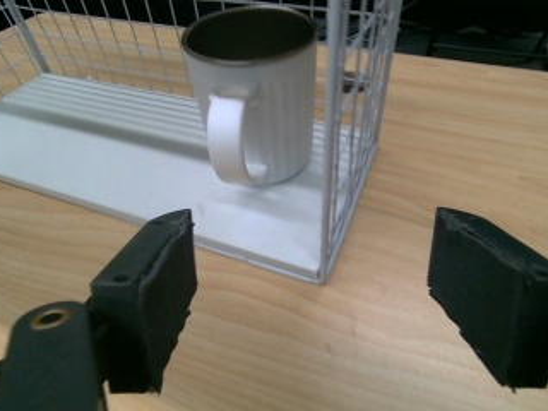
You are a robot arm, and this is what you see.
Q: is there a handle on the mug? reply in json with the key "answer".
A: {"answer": "yes"}
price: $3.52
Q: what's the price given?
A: it's $3.52
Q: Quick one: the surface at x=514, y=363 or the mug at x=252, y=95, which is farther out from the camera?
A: My answer is the mug at x=252, y=95.
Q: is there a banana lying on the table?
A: no, there's no banana on the table.
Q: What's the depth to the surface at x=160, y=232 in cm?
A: It's roughly 8.6 cm from the lens.
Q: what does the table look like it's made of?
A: it looks like it's made of light wood.
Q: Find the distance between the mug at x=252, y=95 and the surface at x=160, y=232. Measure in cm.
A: The distance is about 14.7 cm.
